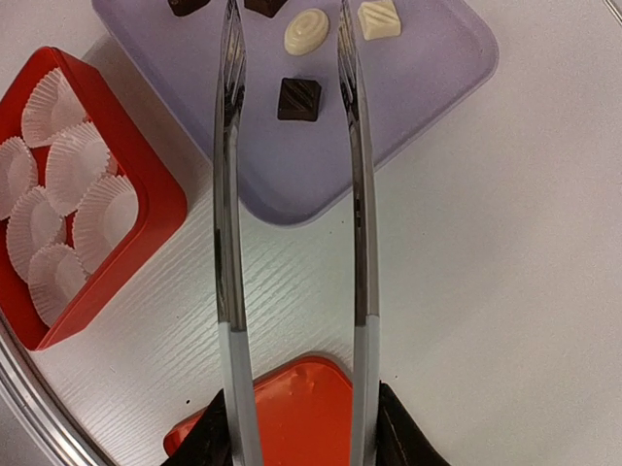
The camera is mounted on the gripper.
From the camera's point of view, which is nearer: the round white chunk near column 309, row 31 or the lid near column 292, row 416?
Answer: The closer one is the round white chunk.
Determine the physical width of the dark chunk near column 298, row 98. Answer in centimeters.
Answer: Close to 2.6 cm.
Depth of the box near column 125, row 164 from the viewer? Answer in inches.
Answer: It's 6.9 in away.
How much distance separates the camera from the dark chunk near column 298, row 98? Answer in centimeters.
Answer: 19.9 cm or so.
